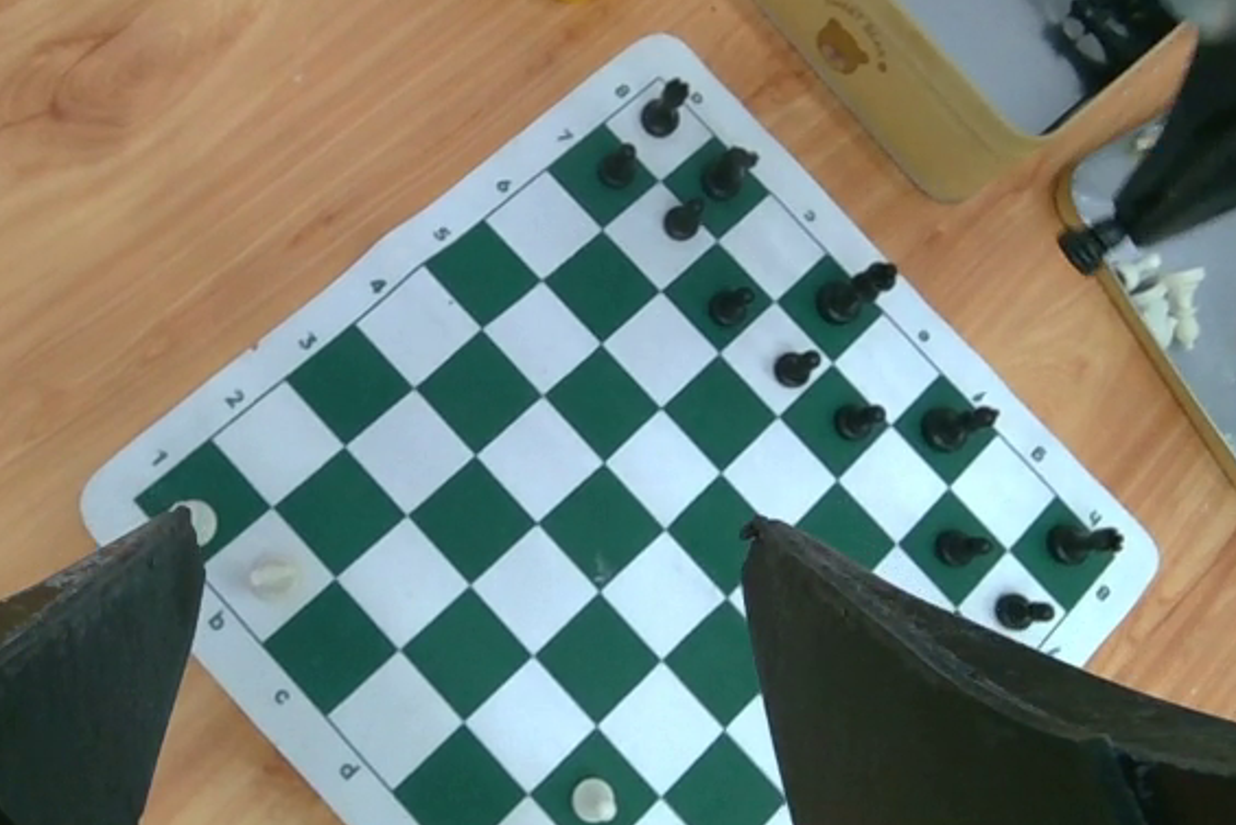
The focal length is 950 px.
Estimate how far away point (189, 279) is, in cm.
38.5
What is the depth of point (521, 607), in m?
0.375
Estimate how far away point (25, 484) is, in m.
0.359
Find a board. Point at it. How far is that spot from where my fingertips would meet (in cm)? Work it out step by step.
Where the fingertips would meet: pixel (471, 536), depth ≈ 14.9 cm
Board: pixel (499, 443), depth ≈ 38.8 cm
Ahead = object depth - fingertip depth = 38.8 - 14.9 = 23.9 cm
Right of the fingertips ≈ 0.9 cm
Down from the fingertips ≈ -1.0 cm
Distance = √(ahead² + right² + down²) = √(23.9² + 0.9² + (-1.0)²) = 23.9 cm
